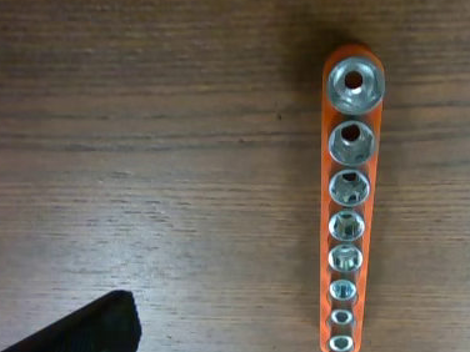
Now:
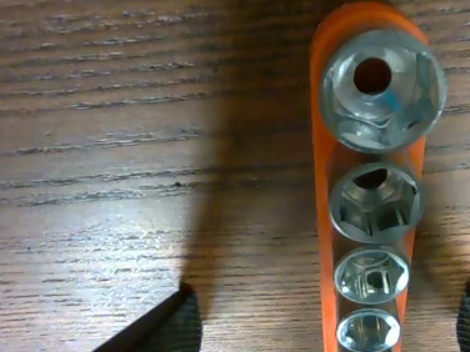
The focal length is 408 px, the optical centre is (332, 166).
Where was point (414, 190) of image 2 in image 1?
[371, 136]
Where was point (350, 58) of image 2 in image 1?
[342, 70]
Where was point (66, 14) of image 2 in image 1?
[197, 42]
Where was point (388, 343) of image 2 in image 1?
[357, 233]
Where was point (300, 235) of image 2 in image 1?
[310, 179]
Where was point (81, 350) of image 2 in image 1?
[160, 257]
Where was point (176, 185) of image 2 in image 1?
[240, 142]
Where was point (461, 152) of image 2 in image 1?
[407, 131]
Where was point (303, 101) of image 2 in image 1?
[317, 95]
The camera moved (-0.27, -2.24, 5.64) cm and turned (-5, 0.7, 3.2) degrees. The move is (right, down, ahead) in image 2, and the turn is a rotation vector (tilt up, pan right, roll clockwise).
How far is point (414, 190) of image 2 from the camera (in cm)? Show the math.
Same point in image 1: (371, 136)
Lens distortion: small
Without the rotation = (371, 136) rotated by (5, -0.7, -3.2) degrees = (364, 98)
Disparity in y = 98 - 190 = -92 px
Pixels from centre = 98 - 166 = -68 px
Depth = (focal length * move down - pixels from centre * move ahead) / disparity = (408 * (-2.24) - (-68) * 5.64) / (-92) = (-913.92 - (-383.52)) / (-92) = -530.4 / (-92) = 5.8 cm
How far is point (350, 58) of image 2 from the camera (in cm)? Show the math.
Same point in image 1: (342, 70)
Lens distortion: small
Without the rotation = (342, 70) rotated by (5, -0.7, -3.2) degrees = (331, 31)
Disparity in y = 31 - 58 = -27 px
Pixels from centre = 31 - 166 = -135 px
Depth = (focal length * move down - pixels from centre * move ahead) / disparity = (408 * (-2.24) - (-135) * 5.64) / (-27) = (-913.92 - (-761.4)) / (-27) = -152.52 / (-27) = 5.6 cm
